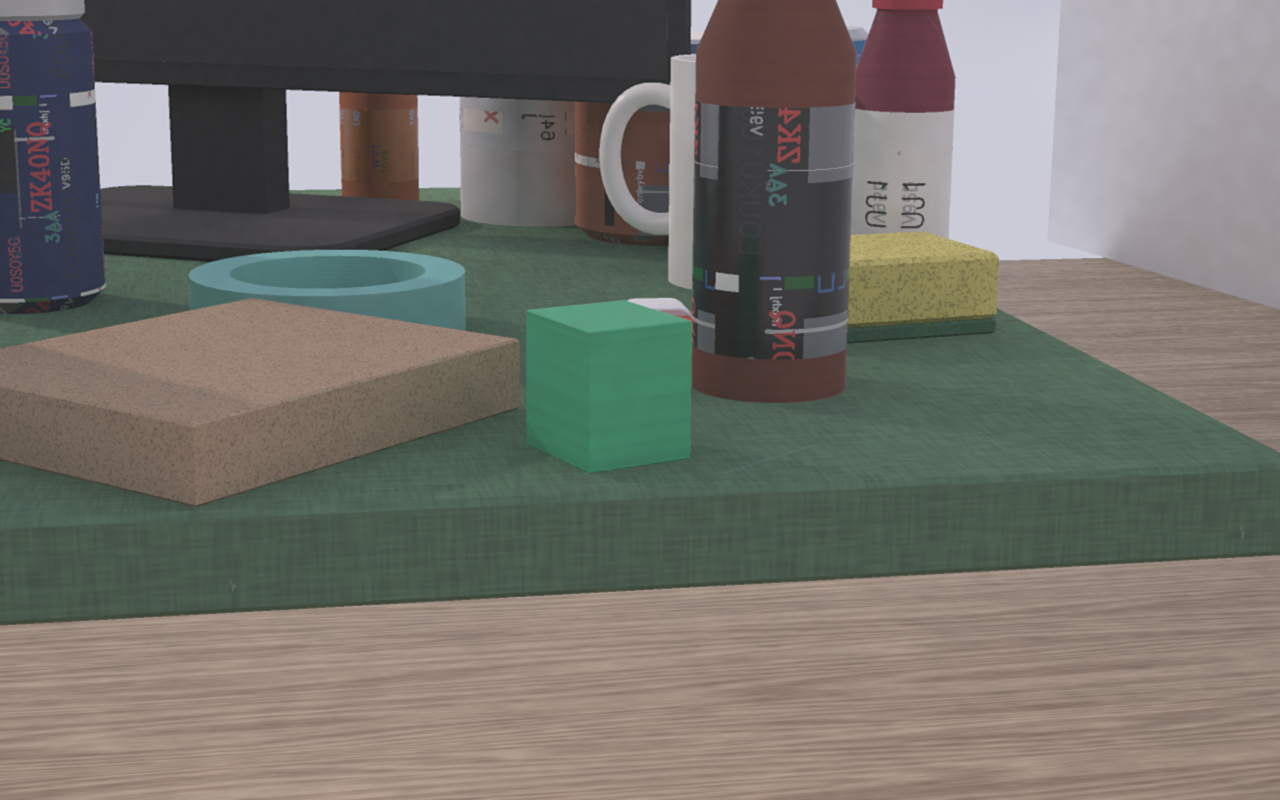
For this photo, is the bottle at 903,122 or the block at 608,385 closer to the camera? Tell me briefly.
The block, I think.
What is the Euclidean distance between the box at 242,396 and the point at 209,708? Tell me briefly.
Just about 1942 millimetres.
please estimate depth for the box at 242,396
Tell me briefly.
581 millimetres or so.
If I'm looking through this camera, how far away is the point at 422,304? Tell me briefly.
Roughly 755 millimetres.
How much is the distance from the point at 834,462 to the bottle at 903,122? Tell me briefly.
About 277 millimetres, straight-line.
